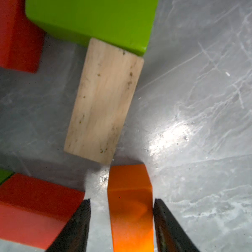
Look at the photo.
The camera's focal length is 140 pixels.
Right or left: which way to slide the gripper toward the plain-wood brick at (104,102)? left
How far must you still advance to be level with the plain-wood brick at (104,102), in centimeters? Roughly is fine. Digits only. 1
in gripper-cam coordinates, is the plain-wood brick at (104,102) an up move or a down move? up
